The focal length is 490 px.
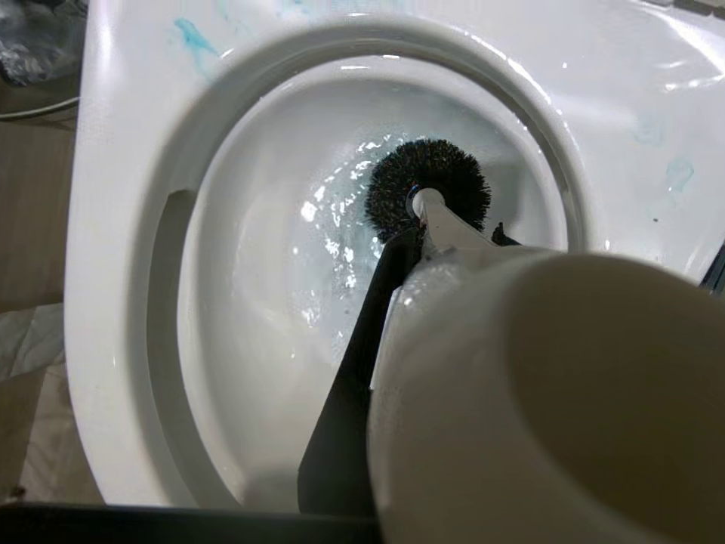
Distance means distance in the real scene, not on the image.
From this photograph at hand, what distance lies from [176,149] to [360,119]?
5.76 inches

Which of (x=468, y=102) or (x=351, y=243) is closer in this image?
(x=468, y=102)

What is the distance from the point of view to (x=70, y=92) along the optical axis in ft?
1.420

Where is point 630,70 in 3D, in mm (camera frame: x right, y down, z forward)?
(136, -102, 232)

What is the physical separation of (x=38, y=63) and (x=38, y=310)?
31.2 cm

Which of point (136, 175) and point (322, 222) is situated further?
point (322, 222)

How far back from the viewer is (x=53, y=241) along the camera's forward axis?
771mm

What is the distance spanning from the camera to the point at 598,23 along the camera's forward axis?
230mm

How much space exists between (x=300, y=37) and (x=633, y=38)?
7.02 inches

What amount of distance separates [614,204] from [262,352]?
30.6cm

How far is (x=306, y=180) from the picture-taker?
1.379ft

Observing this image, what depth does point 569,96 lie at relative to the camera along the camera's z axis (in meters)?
0.243

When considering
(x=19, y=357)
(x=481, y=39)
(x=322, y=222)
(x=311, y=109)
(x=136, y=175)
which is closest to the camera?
(x=481, y=39)

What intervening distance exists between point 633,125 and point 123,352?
330mm

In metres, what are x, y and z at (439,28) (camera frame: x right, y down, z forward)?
(0.041, -0.130, 0.255)

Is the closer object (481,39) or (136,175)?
(481,39)

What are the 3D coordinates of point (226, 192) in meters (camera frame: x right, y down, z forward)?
(-0.101, -0.060, 0.373)

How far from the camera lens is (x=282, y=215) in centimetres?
42.2

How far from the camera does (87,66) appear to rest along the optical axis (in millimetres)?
290

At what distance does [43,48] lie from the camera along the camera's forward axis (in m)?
0.467

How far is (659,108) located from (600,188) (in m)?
0.049

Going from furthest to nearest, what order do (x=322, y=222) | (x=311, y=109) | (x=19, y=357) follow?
1. (x=19, y=357)
2. (x=322, y=222)
3. (x=311, y=109)

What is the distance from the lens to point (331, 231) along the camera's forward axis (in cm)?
44.7
